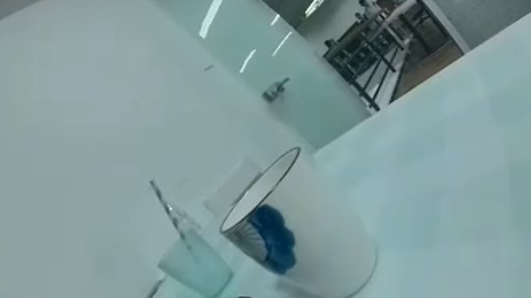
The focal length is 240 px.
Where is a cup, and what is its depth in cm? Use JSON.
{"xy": [295, 224], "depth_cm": 12.7}
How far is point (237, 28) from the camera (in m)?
1.519
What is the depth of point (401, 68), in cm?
314.0
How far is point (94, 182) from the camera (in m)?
0.895
